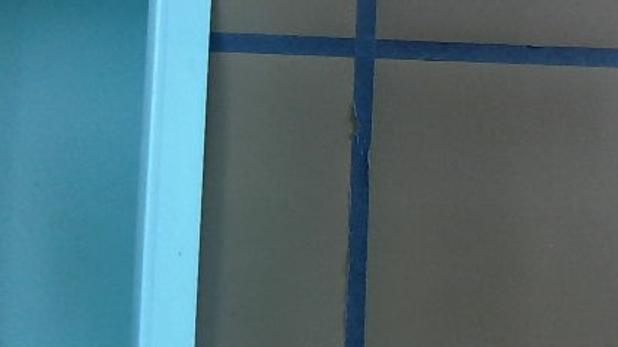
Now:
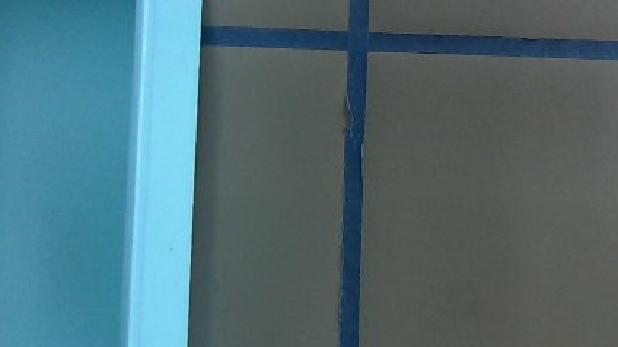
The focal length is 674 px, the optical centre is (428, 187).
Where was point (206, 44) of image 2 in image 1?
[214, 50]
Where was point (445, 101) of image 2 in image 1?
[451, 108]
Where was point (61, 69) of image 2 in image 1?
[71, 74]
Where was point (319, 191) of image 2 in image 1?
[326, 197]
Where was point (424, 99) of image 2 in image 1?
[430, 106]
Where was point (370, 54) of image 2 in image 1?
[377, 61]
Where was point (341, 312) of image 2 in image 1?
[347, 317]
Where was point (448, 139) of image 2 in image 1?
[453, 145]
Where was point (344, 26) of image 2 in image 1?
[351, 34]
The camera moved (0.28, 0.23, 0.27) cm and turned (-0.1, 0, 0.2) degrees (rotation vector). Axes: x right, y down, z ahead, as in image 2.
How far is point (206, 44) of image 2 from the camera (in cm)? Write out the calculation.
Match in image 1: (214, 50)
Lens distortion: small
Without the rotation = (214, 50) rotated by (0.1, 0, -0.2) degrees = (213, 50)
Disparity in x = 213 − 206 = 7 px, too small to triangulate
Depth ≈ 34.7 cm
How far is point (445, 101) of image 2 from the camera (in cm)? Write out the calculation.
Match in image 1: (451, 108)
Lens distortion: small
Without the rotation = (451, 108) rotated by (0.1, 0, -0.2) degrees = (451, 107)
Disparity in x = 451 − 445 = 6 px, too small to triangulate
Depth ≈ 35.3 cm
